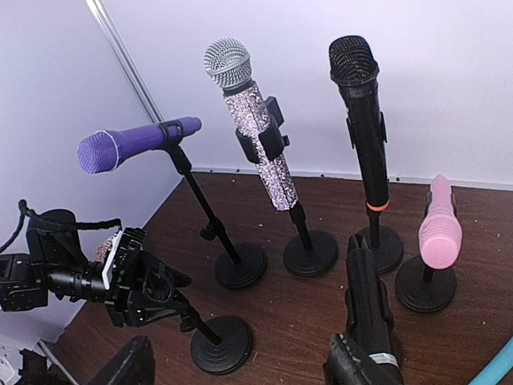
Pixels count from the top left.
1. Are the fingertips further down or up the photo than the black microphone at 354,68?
down
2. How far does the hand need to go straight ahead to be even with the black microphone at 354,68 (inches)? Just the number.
8.2
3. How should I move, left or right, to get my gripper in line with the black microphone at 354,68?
right
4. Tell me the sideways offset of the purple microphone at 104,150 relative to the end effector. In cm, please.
14.2 to the left
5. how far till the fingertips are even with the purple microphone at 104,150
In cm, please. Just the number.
23.1
